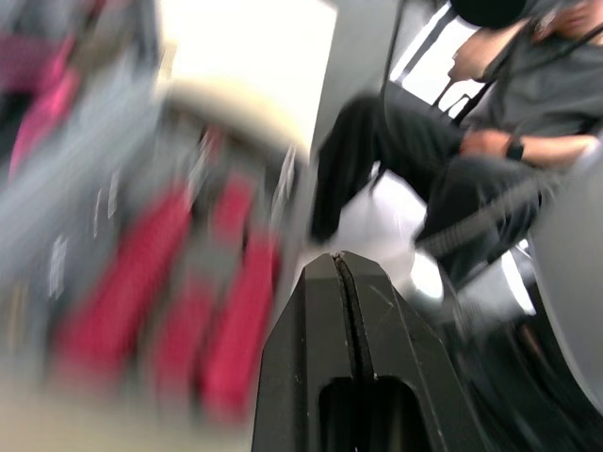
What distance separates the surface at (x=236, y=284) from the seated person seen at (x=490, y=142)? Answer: Looks like 90.9 centimetres.
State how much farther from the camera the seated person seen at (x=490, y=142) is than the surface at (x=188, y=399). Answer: The seated person seen at (x=490, y=142) is 76.5 centimetres farther back.
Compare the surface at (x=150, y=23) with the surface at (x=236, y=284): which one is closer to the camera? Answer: The surface at (x=236, y=284) is the nearer one.
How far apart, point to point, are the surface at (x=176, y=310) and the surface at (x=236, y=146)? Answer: roughly 12.4 centimetres
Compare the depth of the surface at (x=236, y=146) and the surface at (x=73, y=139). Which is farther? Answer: the surface at (x=236, y=146)
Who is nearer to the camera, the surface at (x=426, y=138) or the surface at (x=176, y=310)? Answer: It looks like the surface at (x=176, y=310) is nearer.
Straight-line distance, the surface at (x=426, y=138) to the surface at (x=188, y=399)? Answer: That's roughly 90.3 centimetres.
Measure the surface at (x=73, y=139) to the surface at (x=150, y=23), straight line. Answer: My estimate is 11.9 centimetres.
